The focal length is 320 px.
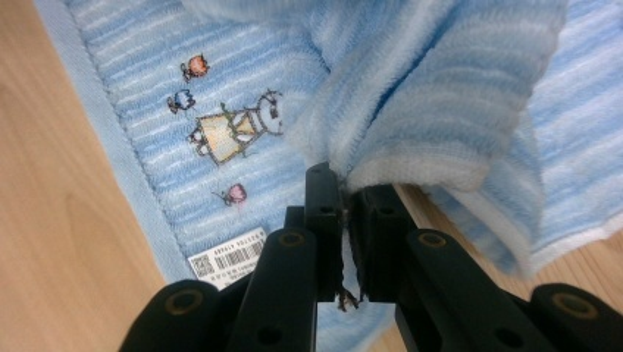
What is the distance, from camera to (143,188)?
6.07 inches

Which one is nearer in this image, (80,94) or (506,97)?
(506,97)

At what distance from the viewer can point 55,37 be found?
0.486ft

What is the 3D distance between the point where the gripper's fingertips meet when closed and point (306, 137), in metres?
0.034

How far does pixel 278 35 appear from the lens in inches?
5.66

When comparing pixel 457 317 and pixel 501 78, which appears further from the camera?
pixel 501 78

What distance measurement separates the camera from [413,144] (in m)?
0.089

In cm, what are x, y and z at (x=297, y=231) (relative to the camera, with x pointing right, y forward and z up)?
(-0.3, 7.7, -1.3)

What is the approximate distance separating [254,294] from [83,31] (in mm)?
159

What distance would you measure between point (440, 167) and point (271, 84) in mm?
90

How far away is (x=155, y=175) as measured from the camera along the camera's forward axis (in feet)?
0.504

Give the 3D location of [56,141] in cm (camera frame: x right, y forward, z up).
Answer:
(-12.3, 15.3, 1.6)

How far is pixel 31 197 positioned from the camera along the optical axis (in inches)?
6.12

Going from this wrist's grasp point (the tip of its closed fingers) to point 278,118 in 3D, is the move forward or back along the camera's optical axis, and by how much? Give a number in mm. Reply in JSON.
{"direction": "forward", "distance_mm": 37}

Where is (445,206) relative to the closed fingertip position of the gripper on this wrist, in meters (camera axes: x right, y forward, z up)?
(0.052, 0.032, -0.007)

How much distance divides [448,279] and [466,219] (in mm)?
92

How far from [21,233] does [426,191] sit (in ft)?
0.652

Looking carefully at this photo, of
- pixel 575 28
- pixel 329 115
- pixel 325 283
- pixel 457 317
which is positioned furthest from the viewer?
pixel 575 28

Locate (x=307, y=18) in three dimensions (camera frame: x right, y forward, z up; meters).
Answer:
(-0.001, 0.132, 0.065)

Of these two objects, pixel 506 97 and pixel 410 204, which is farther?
pixel 410 204

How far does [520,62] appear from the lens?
85 mm

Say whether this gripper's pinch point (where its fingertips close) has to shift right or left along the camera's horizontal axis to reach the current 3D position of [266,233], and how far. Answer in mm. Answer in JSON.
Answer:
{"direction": "left", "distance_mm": 30}

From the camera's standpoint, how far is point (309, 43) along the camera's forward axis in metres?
0.138

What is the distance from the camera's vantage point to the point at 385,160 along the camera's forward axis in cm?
9.2

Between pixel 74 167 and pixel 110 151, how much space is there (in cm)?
2.0

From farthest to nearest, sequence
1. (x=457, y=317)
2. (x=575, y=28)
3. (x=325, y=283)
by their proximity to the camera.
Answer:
1. (x=575, y=28)
2. (x=325, y=283)
3. (x=457, y=317)

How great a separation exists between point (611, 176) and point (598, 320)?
0.138 m
